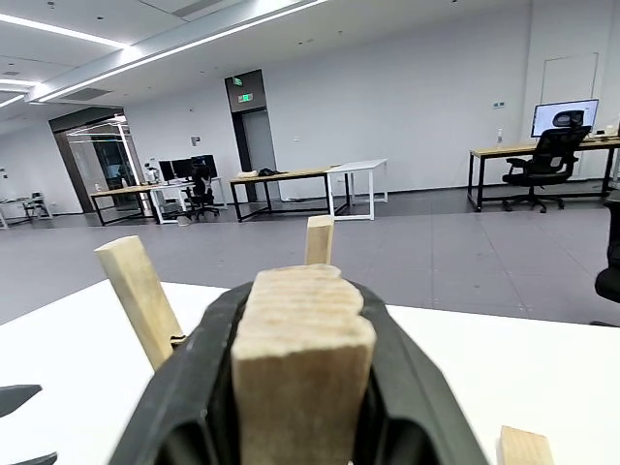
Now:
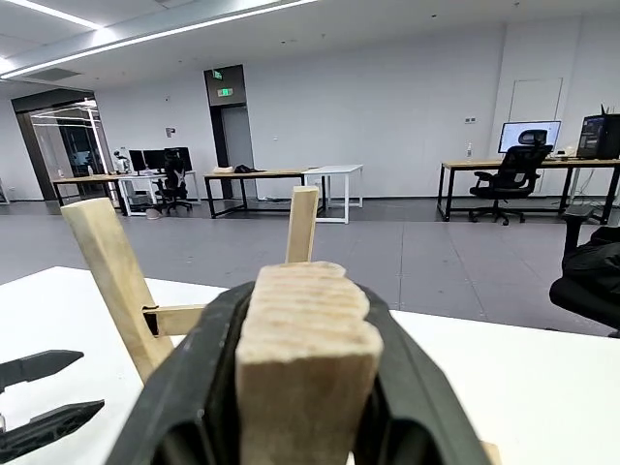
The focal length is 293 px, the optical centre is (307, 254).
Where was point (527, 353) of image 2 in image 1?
[580, 349]
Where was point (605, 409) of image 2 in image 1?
out of view
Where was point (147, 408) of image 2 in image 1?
on the gripper
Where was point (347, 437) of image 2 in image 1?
on the gripper
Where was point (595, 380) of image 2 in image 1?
out of view
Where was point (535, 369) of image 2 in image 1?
[589, 366]
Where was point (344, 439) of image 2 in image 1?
on the gripper
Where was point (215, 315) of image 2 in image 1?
on the gripper
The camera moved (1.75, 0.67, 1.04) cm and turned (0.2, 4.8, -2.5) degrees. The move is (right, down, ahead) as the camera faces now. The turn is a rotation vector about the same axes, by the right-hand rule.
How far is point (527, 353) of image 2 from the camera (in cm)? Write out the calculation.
In image 1: (580, 349)
Lens distortion: small
Corrected for the turn = (580, 349) rotated by (-0.2, -4.8, 2.5) degrees = (534, 354)
Shift in x = 534 - 527 = 7 px, too small to triangulate
Depth by eye ≈ 33.9 cm
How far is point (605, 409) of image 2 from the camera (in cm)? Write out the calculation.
In image 1: out of view, so can't triangulate
Depth by eye ≈ 26.3 cm
